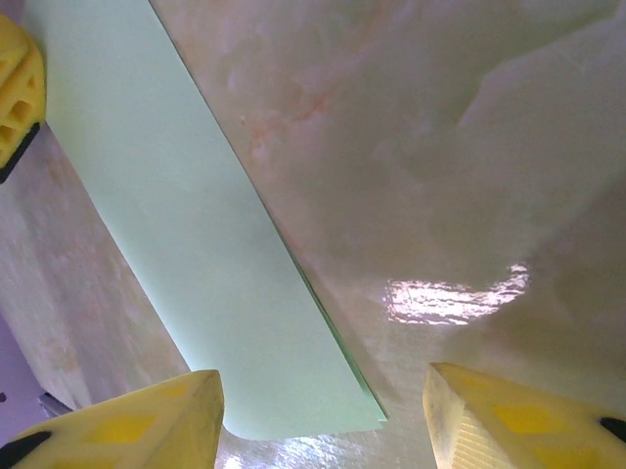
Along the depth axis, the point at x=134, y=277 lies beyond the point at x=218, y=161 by 7 centimeters.
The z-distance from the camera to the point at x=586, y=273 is 7 centimeters.
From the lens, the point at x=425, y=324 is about 9 centimeters away.
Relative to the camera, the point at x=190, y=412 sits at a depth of 7 centimeters.
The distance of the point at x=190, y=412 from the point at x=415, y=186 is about 6 centimeters.
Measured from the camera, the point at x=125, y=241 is 18 centimeters away.
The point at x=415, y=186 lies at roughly 8 centimeters from the camera.
